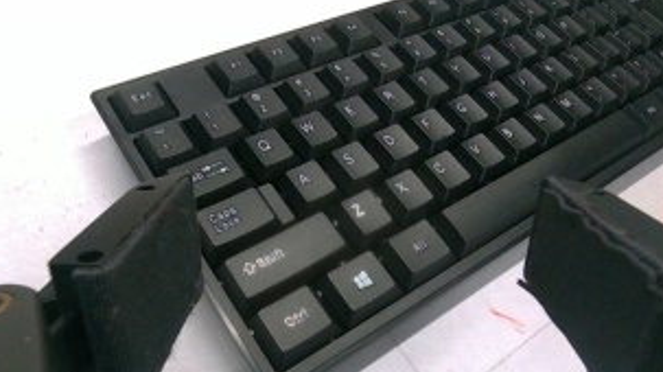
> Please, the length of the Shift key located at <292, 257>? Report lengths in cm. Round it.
4 centimeters
